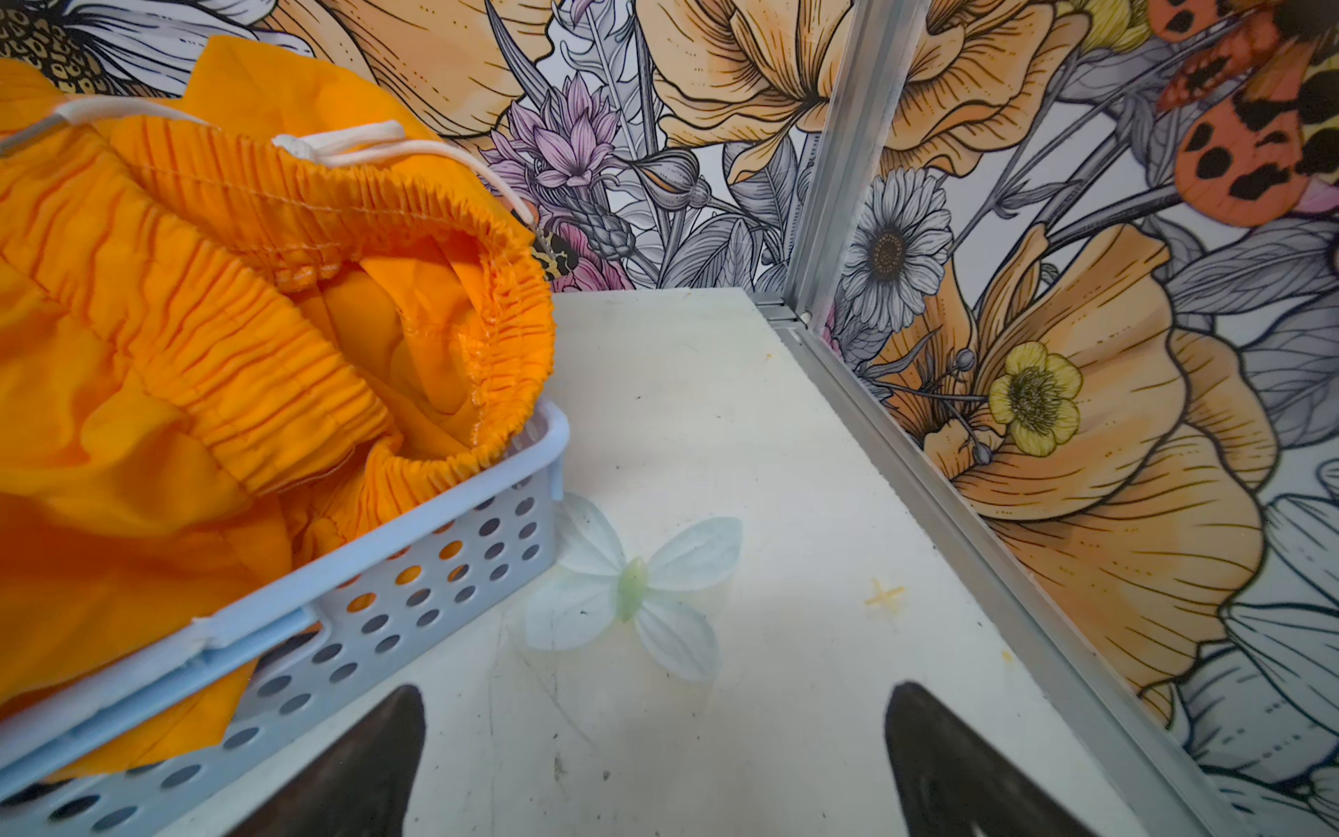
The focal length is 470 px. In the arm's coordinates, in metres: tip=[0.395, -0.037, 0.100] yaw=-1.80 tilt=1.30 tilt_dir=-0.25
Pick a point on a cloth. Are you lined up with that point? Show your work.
Cloth: pixel (276, 329)
Going straight down, the gripper lands at: (634, 828)
Error right in the image ≈ -0.119 m
Error up in the image ≈ 0.097 m
Image right, in the arm's axes = (cos(yaw), sin(yaw)) = (cos(-1.80), sin(-1.80)) = (-0.227, -0.974)
Image up, in the arm's axes = (-sin(yaw), cos(yaw)) = (0.974, -0.227)
Move = error right × image right + error up × image up = -0.119 × (-0.227, -0.974) + 0.097 × (0.974, -0.227) = (0.121, 0.094) m
Goal = tip + move = (0.395, -0.037) + (0.121, 0.094) = (0.516, 0.057) m
Length of the move = √(0.121² + 0.094²) = 0.153 m
Lined up (within 0.02 m)? 0.153 ≥ 0.02, so no
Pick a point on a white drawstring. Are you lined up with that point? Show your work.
White drawstring: pixel (328, 149)
Going straight down, the gripper lands at: (634, 828)
Error right in the image ≈ -0.130 m
Error up in the image ≈ 0.174 m
Image right, in the arm's axes = (cos(yaw), sin(yaw)) = (cos(-1.80), sin(-1.80)) = (-0.227, -0.974)
Image up, in the arm's axes = (-sin(yaw), cos(yaw)) = (0.974, -0.227)
Move = error right × image right + error up × image up = -0.130 × (-0.227, -0.974) + 0.174 × (0.974, -0.227) = (0.199, 0.087) m
Goal = tip + move = (0.395, -0.037) + (0.199, 0.087) = (0.594, 0.050) m
Length of the move = √(0.199² + 0.087²) = 0.217 m
Lined up (within 0.02 m)? 0.217 ≥ 0.02, so no
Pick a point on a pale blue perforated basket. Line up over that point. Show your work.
Pale blue perforated basket: pixel (476, 538)
Going straight down, the gripper lands at: (634, 828)
Error right in the image ≈ -0.061 m
Error up in the image ≈ 0.070 m
Image right, in the arm's axes = (cos(yaw), sin(yaw)) = (cos(-1.80), sin(-1.80)) = (-0.227, -0.974)
Image up, in the arm's axes = (-sin(yaw), cos(yaw)) = (0.974, -0.227)
Move = error right × image right + error up × image up = -0.061 × (-0.227, -0.974) + 0.070 × (0.974, -0.227) = (0.082, 0.044) m
Goal = tip + move = (0.395, -0.037) + (0.082, 0.044) = (0.477, 0.007) m
Length of the move = √(0.082² + 0.044²) = 0.093 m
Lined up before the move (within 0.02 m)? 0.093 ≥ 0.02, so no
